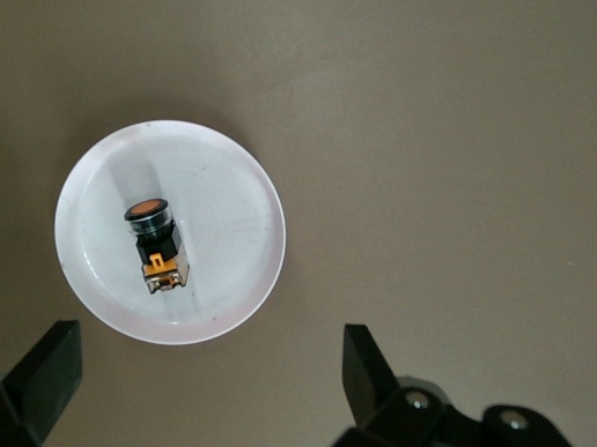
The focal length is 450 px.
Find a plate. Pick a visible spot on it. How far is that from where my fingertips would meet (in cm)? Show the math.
Where the fingertips would meet: at (216, 334), depth ≈ 16.4 cm
Plate: at (221, 195), depth ≈ 36.7 cm
Forward = object depth − fingertip depth = 36.7 − 16.4 = 20.3 cm
Right of the fingertips ≈ -0.9 cm
Down from the fingertips ≈ -4.0 cm
Total distance = √(forward² + right² + down²) = √(20.3² + (-0.9)² + (-4.0)²) = 20.7 cm
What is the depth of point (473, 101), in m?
0.352
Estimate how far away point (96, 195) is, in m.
0.366
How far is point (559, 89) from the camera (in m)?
0.350
